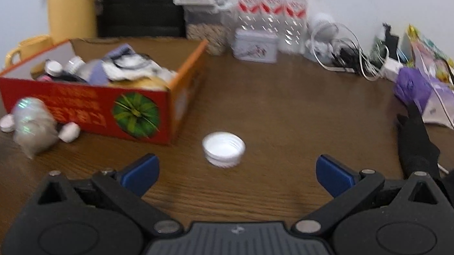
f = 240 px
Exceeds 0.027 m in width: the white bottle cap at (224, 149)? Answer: yes
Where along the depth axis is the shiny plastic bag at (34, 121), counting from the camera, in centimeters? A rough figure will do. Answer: Somewhere near 19 cm.
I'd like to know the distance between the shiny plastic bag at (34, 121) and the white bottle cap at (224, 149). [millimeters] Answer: Approximately 218 mm.
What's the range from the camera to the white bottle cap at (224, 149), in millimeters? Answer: Approximately 244 mm.
